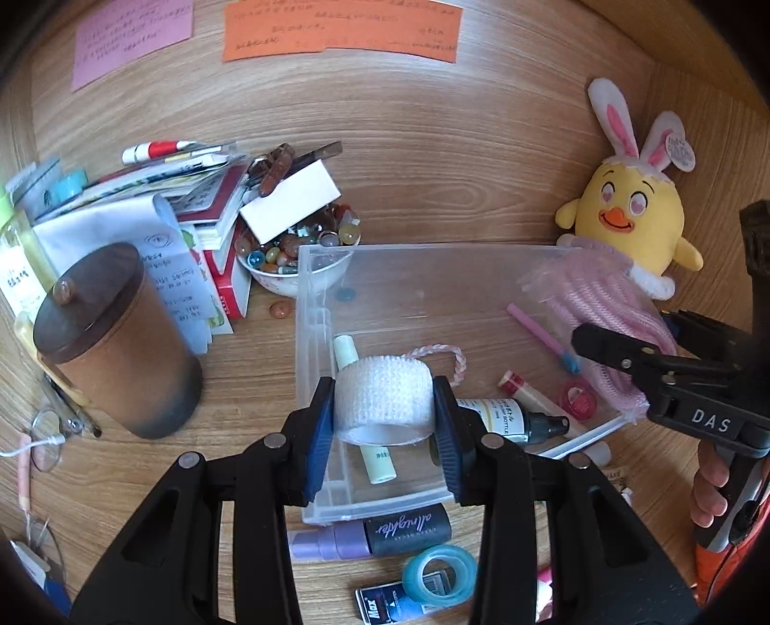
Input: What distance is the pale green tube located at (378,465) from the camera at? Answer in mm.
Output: 150 mm
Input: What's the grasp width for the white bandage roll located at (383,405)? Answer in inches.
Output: 1.3 in
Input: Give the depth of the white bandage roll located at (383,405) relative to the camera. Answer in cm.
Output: 9.2 cm
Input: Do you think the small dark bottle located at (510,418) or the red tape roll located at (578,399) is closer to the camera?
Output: The small dark bottle
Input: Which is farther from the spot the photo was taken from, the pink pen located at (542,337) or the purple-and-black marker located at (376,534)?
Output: The pink pen
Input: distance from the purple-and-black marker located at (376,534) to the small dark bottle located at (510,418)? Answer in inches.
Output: 3.7 in
